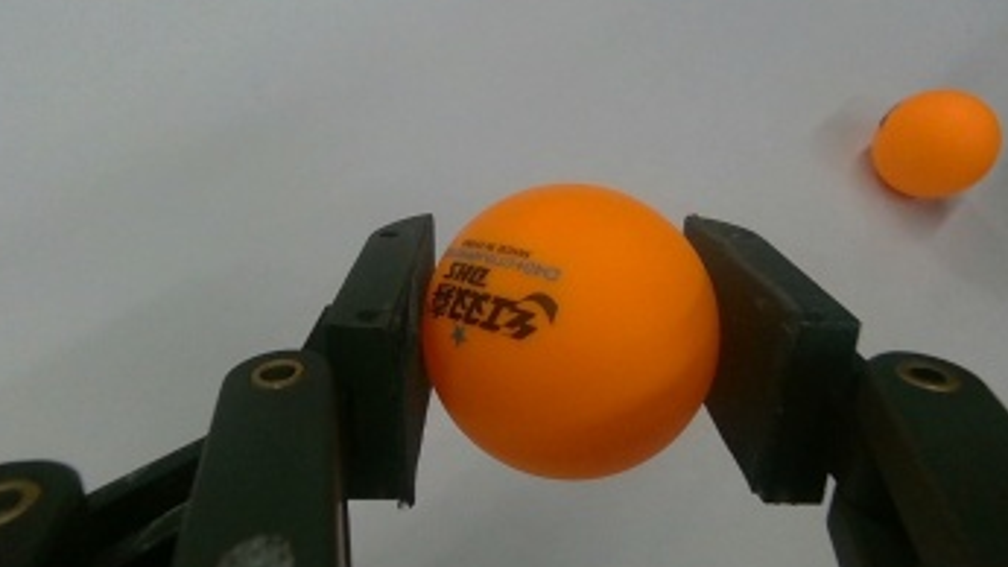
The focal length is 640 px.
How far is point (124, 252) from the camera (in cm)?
18.0
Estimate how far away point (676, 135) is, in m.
0.242
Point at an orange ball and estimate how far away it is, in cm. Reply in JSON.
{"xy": [939, 135], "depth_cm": 22.3}
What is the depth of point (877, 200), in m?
0.246
